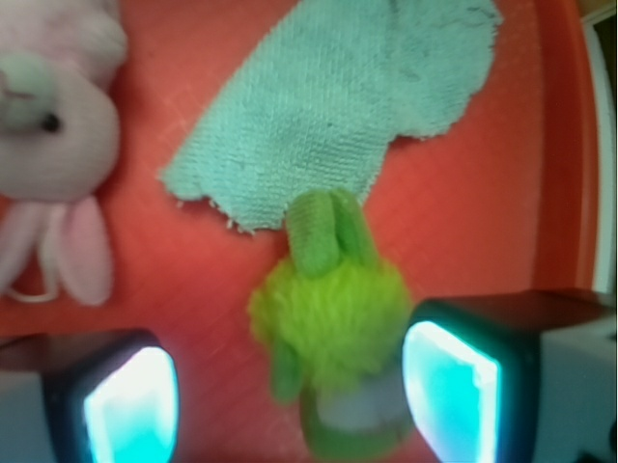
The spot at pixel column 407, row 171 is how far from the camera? About 11.3 centimeters.
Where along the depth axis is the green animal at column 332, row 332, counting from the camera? About 7.6 centimeters.
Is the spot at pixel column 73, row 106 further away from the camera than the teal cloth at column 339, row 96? No.
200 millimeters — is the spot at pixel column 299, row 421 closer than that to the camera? Yes.
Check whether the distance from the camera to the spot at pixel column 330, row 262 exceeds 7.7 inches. No.
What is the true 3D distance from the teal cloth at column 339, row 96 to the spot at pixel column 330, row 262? About 5.3 centimeters.
